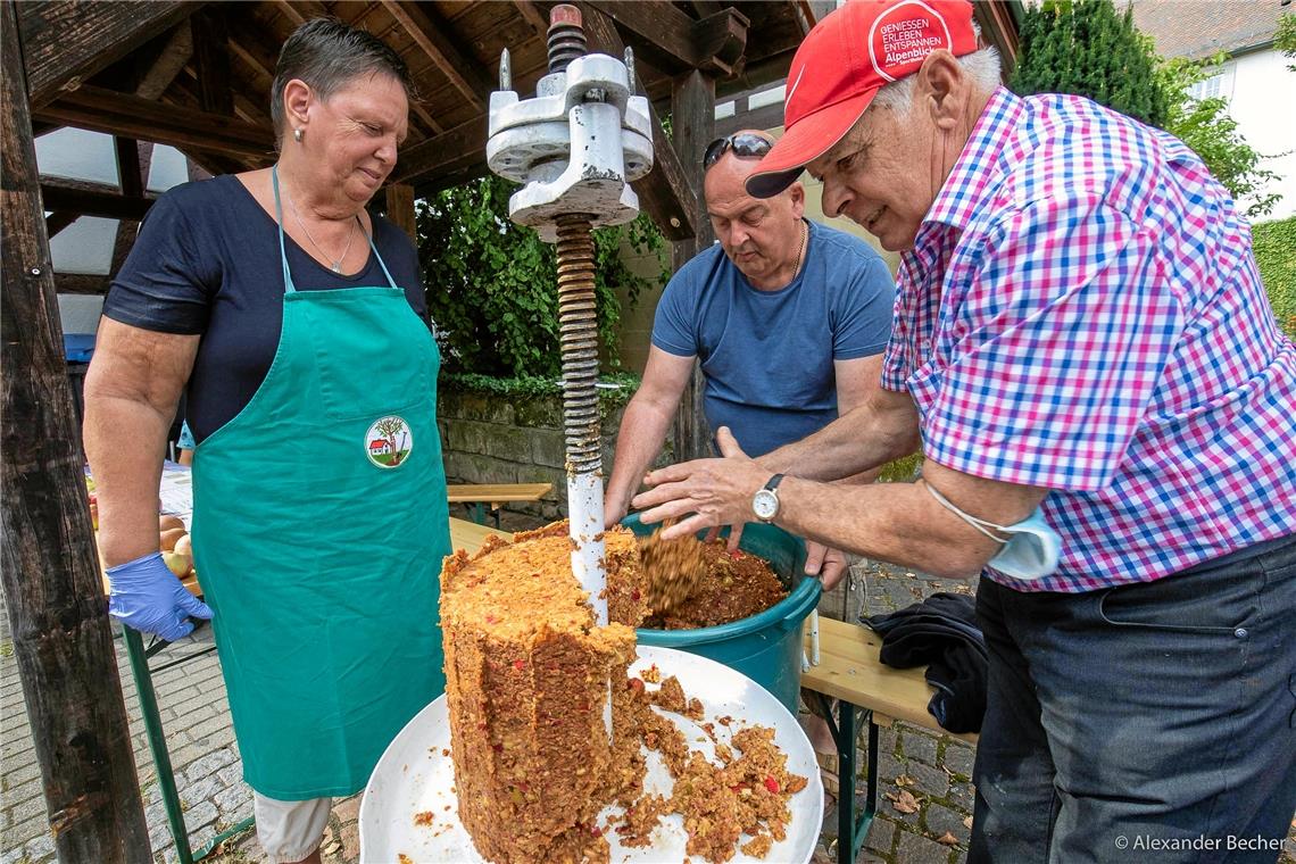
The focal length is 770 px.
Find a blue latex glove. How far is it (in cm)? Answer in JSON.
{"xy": [154, 598], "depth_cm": 113.0}
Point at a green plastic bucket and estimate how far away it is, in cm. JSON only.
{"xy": [761, 631], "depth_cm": 106.5}
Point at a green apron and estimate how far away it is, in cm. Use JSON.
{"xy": [327, 540], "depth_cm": 112.1}
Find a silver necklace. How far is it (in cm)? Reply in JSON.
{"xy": [307, 232], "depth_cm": 114.5}
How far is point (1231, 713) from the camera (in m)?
0.79
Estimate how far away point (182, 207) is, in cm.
104.5
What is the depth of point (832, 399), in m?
1.49
